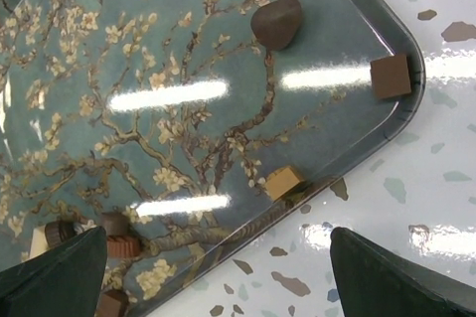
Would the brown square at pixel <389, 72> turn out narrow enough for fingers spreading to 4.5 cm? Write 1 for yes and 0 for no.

1

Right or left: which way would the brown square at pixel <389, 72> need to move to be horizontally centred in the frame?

Left.

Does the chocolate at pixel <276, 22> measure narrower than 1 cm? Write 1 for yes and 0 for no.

0

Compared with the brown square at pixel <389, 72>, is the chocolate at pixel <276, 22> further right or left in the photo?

Left.

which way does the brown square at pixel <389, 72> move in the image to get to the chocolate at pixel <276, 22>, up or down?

Up.

